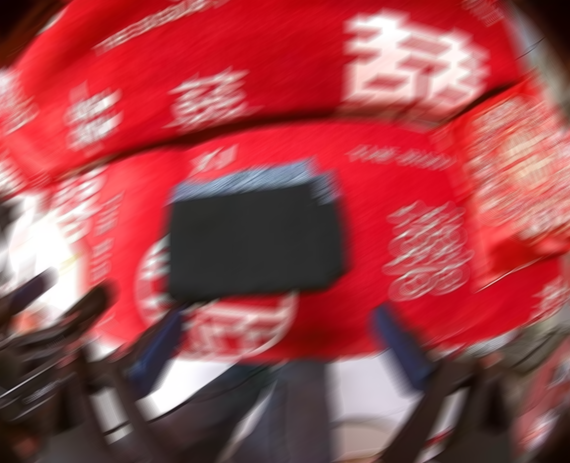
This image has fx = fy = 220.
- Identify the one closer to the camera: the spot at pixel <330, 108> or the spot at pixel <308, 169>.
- the spot at pixel <308, 169>
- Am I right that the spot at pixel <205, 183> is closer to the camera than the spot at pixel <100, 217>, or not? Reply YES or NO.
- YES
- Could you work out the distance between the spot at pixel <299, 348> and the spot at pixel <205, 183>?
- about 11.7 inches
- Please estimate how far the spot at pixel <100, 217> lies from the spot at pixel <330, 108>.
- about 22.8 inches
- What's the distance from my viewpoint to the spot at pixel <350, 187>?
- about 14.2 inches
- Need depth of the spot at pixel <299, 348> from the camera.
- about 12.6 inches
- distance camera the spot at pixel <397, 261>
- about 12.6 inches
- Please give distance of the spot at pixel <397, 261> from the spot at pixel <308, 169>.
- about 7.9 inches
